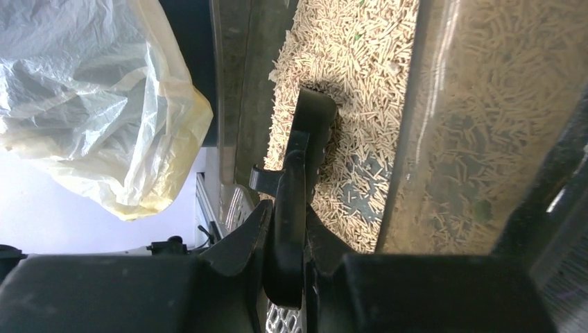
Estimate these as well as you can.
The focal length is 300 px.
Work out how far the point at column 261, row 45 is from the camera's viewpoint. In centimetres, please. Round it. Estimated at 27cm.
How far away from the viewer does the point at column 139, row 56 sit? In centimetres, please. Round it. It's about 21cm away.
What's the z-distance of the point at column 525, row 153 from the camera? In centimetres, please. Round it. Depth: 12cm.
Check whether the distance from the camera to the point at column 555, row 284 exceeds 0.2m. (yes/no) no
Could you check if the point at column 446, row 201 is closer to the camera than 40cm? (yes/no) yes
